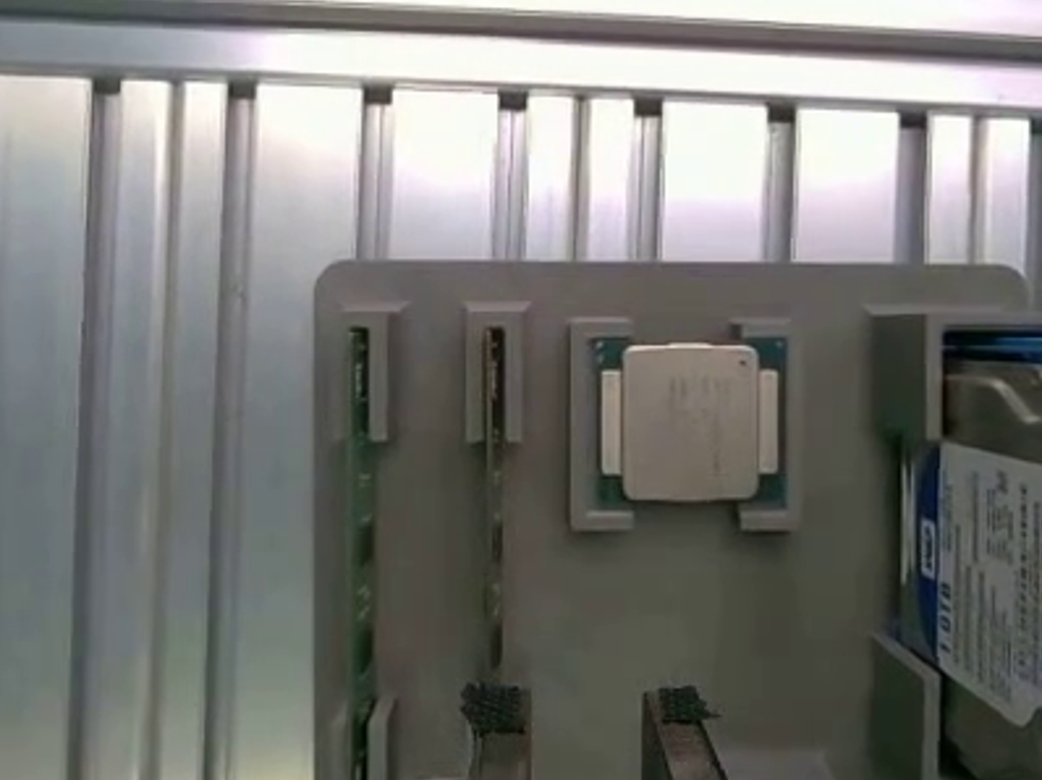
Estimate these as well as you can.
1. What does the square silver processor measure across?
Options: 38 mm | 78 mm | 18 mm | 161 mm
38 mm
